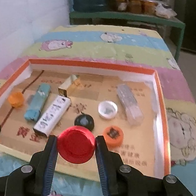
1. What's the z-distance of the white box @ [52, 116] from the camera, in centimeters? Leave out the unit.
22.5
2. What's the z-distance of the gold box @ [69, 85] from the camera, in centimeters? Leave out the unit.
27.0
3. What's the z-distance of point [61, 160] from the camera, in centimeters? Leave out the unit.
18.7
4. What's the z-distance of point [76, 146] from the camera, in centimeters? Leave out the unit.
11.5
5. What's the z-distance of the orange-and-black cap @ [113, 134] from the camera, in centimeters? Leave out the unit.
20.5
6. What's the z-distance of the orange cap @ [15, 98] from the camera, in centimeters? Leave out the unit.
25.1
